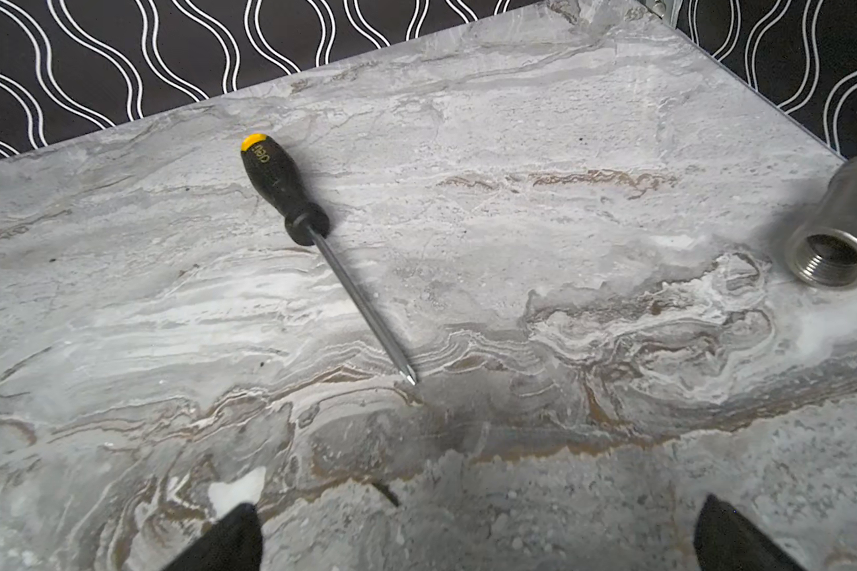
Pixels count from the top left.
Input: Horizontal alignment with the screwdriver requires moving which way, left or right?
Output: left
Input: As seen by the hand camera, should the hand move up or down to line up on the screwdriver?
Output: up
